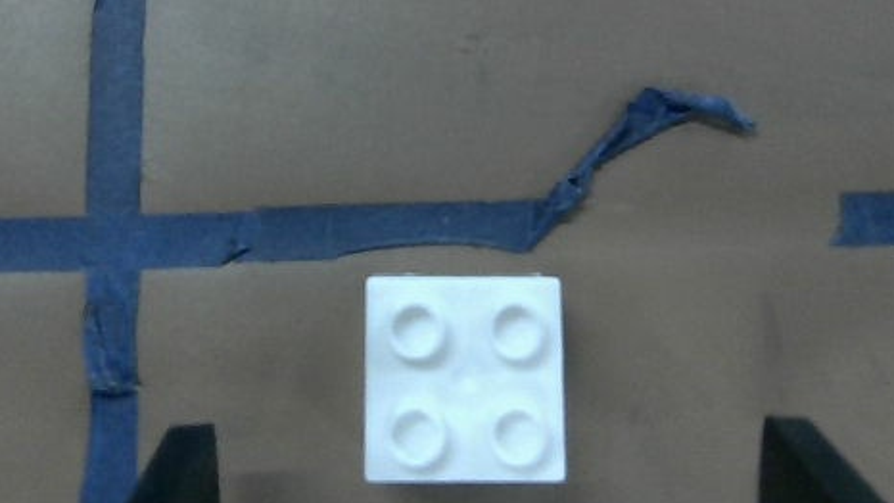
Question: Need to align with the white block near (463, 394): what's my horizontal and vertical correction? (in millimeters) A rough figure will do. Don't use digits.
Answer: Left: five millimetres, up: sixteen millimetres

